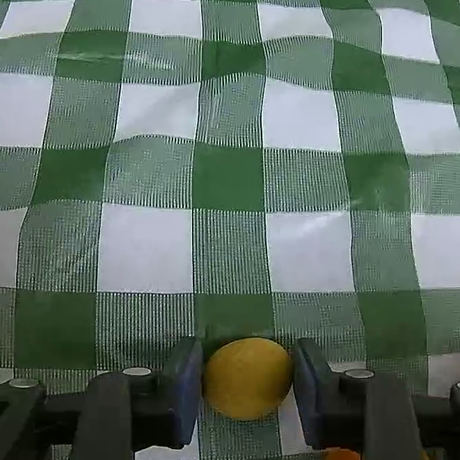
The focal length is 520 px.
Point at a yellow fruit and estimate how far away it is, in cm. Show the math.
Pixel: (247, 376)
Endpoints: (247, 338), (247, 419)
Size in pixels = 419 - 338 = 81 px
True size ≈ 2.4 cm
Distance from the camera = focal length · true size / size in pixels = 520 · 2.4 / 81 = 15.4 cm
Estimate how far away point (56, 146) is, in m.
0.19
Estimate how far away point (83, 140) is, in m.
0.19
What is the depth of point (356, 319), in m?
0.19
